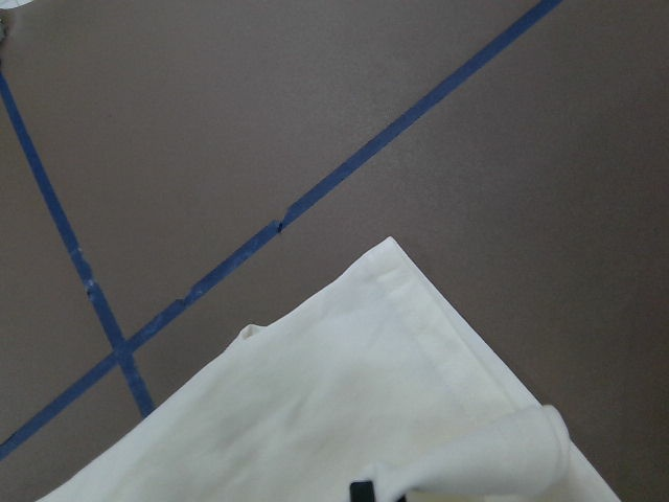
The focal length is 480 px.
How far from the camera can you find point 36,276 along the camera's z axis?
350 millimetres

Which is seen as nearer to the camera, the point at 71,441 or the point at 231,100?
the point at 71,441

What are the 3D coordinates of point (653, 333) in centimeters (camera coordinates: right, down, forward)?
(14.5, 3.8, 22.0)

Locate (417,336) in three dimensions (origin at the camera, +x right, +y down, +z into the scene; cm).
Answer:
(4.2, 4.5, 24.8)

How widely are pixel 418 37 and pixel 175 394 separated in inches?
10.79

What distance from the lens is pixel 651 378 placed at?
0.701ft

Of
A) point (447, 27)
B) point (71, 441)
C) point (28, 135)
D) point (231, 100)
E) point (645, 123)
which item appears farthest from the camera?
point (28, 135)

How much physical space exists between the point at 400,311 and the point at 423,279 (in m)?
0.021

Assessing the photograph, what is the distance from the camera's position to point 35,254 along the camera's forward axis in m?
0.359

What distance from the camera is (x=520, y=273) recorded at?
0.813 feet

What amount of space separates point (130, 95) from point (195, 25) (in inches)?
3.15

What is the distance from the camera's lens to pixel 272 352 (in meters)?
0.268

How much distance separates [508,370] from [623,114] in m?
0.154

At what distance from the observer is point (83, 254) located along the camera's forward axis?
0.344 metres

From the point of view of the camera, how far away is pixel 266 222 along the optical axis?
1.005ft

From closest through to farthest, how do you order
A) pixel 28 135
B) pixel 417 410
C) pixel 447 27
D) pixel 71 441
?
pixel 417 410 < pixel 71 441 < pixel 447 27 < pixel 28 135

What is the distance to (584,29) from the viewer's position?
289 millimetres

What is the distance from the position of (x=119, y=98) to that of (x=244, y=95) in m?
0.118

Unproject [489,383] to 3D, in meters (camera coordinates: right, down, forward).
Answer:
(0.073, 0.064, 0.230)

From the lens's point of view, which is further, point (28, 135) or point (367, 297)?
point (28, 135)

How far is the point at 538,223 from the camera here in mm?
254

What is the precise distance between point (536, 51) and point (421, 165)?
10.0 cm

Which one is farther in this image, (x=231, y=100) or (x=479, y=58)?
(x=231, y=100)
